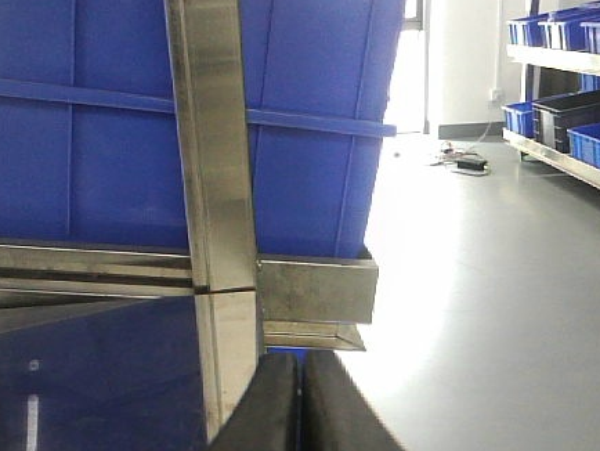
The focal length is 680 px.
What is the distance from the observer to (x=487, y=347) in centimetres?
243.2

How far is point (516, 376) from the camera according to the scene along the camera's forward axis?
88.61 inches

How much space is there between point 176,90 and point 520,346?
6.878 ft

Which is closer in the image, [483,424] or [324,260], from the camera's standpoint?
[324,260]

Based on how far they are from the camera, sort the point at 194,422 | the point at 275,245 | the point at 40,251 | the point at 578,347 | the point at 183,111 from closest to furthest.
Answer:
1. the point at 194,422
2. the point at 183,111
3. the point at 40,251
4. the point at 275,245
5. the point at 578,347

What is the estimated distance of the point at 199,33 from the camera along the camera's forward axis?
1.947ft

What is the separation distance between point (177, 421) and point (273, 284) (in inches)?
10.26

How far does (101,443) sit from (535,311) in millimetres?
2472

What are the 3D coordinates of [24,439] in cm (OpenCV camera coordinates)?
(-17.6, 13.7, 43.7)

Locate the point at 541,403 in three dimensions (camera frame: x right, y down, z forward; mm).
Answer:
(738, 546, 2101)

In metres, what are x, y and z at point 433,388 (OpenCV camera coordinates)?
(0.433, 0.529, 2.218)

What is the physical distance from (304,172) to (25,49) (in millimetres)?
305

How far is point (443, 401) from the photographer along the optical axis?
2140mm

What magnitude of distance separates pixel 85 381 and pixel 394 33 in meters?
0.450

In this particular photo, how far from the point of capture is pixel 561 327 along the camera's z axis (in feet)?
8.375

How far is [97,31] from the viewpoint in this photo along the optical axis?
0.673 m

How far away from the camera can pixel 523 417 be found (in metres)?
2.044

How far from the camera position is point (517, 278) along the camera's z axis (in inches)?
117.22

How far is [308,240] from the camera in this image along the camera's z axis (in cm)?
76.3

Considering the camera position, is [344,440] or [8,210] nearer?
[344,440]

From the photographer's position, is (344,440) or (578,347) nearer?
(344,440)

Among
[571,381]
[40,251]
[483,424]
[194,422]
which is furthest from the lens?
[571,381]

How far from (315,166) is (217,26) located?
20.1cm
